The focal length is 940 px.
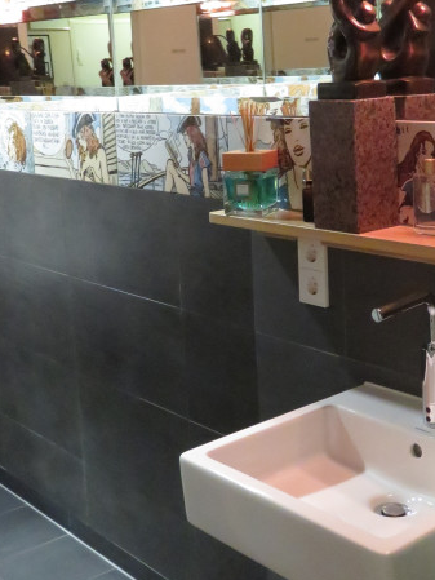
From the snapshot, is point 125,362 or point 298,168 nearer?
point 298,168

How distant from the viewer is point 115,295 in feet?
9.77

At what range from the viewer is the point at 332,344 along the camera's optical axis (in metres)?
2.20

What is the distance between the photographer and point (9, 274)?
3577 millimetres

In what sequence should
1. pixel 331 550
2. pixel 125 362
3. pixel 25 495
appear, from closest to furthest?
pixel 331 550 < pixel 125 362 < pixel 25 495

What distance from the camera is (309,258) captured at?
219 cm

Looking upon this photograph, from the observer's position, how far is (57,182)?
3.18 metres

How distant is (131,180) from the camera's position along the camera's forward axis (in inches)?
111

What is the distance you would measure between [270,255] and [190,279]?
15.1 inches

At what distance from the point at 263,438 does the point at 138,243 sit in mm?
1001

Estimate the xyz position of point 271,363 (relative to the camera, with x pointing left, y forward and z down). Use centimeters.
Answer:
(-14, 239, 18)

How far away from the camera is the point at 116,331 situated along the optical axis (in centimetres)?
301

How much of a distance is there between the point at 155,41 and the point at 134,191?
0.45 m

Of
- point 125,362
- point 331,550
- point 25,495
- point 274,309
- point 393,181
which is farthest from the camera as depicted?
point 25,495

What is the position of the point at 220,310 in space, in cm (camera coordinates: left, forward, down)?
(-1, 255, 5)

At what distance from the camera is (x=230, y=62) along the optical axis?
2.40 metres

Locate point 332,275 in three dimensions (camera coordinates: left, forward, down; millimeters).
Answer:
(-266, 2157, -34)

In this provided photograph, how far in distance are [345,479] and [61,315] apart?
152 cm

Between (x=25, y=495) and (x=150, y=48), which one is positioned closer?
(x=150, y=48)

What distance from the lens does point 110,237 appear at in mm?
2953

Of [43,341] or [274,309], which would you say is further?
[43,341]

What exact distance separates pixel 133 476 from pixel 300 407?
97 cm

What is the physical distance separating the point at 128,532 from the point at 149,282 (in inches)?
34.6
